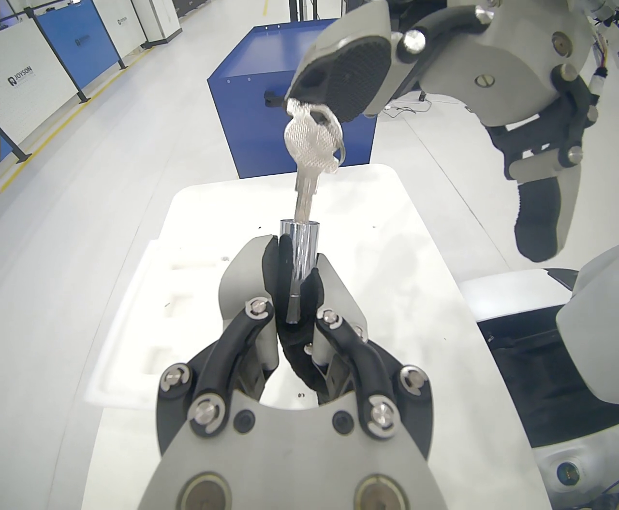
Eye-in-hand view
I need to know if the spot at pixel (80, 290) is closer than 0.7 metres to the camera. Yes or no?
no
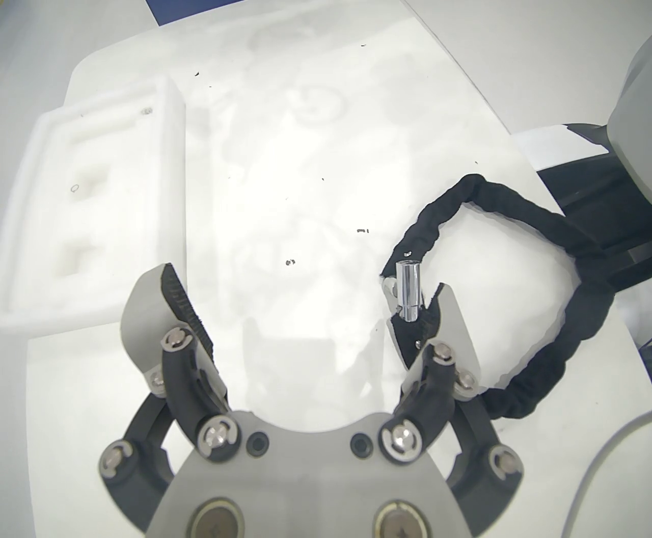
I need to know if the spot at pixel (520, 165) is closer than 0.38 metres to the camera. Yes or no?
yes
